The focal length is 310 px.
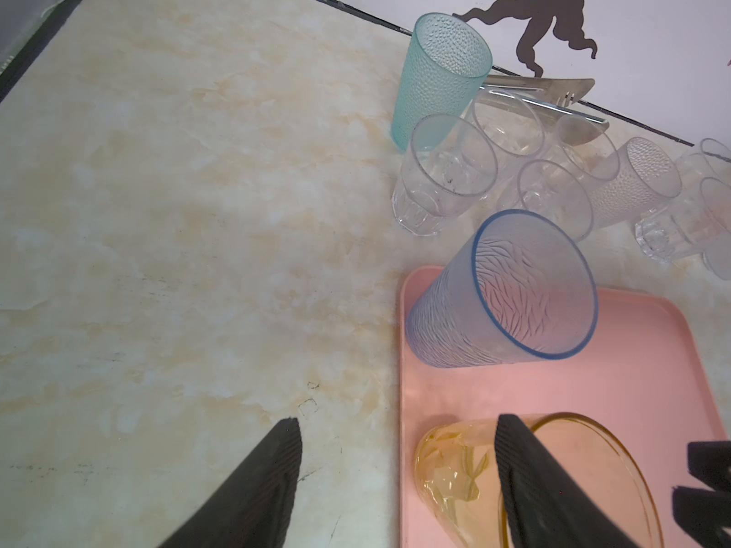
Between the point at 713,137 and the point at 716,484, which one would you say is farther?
the point at 713,137

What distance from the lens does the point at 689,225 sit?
337 millimetres

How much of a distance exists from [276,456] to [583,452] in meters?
0.15

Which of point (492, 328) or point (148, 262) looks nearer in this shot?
point (492, 328)

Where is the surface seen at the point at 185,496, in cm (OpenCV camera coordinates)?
(-11.6, 13.6, 22.0)

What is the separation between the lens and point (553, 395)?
0.963 ft

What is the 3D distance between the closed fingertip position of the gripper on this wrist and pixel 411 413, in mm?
181

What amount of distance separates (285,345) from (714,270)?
0.61 meters

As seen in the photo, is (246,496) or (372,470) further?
(372,470)

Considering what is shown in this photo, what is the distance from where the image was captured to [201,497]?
0.22 m

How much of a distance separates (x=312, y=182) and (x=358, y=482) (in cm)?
25.3

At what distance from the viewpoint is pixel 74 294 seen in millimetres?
246

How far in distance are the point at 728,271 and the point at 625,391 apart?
286 mm

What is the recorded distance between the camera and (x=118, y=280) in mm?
255

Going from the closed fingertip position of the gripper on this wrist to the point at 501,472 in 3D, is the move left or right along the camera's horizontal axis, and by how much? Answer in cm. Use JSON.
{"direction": "right", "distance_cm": 3.2}

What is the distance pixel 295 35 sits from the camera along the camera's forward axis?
38.5 cm

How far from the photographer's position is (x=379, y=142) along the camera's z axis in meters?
0.36

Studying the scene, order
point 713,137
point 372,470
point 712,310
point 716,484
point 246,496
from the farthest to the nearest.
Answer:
point 713,137 → point 712,310 → point 372,470 → point 716,484 → point 246,496

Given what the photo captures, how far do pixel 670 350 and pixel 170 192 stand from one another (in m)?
0.57

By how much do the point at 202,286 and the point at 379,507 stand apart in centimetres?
21.3

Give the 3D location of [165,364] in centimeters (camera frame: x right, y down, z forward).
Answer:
(-14.4, 6.1, 24.3)

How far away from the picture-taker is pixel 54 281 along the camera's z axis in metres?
0.25

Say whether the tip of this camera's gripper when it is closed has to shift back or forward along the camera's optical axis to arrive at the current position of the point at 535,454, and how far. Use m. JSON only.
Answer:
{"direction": "back", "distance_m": 0.023}

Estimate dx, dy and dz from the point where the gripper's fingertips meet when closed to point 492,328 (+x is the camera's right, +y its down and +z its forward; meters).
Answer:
(0.056, -0.022, 0.055)

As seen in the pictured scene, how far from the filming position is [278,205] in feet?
0.99

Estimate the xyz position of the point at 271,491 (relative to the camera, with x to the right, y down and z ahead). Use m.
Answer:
(-0.023, 0.050, 0.081)

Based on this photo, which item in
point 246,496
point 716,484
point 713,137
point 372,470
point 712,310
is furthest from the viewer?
point 713,137
